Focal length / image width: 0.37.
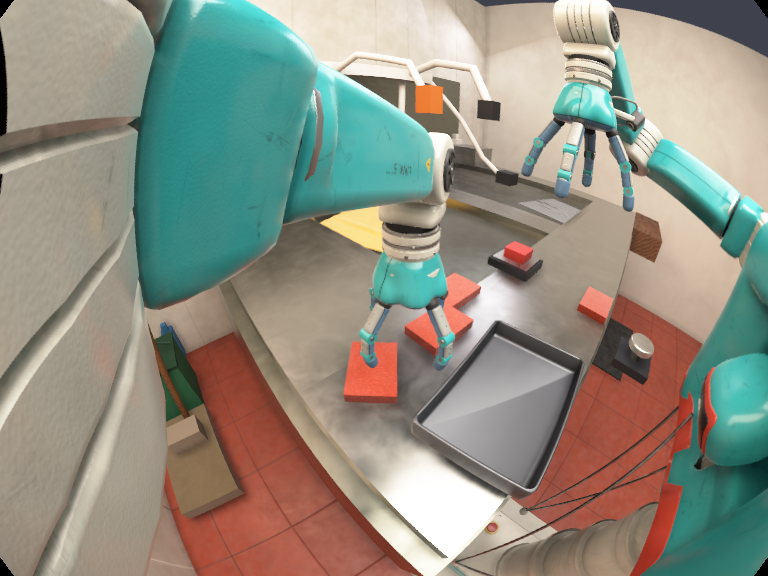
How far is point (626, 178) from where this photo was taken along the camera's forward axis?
222mm

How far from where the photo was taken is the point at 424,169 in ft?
0.60

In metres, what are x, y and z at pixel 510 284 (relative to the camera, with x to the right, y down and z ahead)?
(0.285, -0.008, 0.594)

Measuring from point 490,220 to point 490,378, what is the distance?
802 millimetres

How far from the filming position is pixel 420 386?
382mm

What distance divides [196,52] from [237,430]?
1477 millimetres

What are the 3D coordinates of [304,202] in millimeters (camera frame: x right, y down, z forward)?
(-24, -26, 81)

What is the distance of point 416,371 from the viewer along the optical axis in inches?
15.96

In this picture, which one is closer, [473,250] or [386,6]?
[473,250]

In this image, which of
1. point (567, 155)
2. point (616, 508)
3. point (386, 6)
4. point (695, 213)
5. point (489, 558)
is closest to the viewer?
point (567, 155)

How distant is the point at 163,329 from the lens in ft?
4.19

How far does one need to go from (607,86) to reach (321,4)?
5.893 feet

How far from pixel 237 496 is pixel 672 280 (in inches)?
128.63

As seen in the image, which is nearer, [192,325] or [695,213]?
[695,213]

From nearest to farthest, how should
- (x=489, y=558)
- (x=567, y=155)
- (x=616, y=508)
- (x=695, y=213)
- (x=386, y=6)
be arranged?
(x=567, y=155), (x=695, y=213), (x=489, y=558), (x=616, y=508), (x=386, y=6)

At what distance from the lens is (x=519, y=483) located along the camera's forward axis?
0.805 ft

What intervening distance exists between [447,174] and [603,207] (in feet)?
5.36

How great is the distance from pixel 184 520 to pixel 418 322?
51.64 inches

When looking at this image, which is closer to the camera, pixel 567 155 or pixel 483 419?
pixel 567 155

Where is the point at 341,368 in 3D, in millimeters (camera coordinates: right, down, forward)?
(-64, 121, 411)

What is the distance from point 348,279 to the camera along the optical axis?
617mm

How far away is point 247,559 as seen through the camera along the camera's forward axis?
621 millimetres

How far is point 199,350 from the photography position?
1541 millimetres
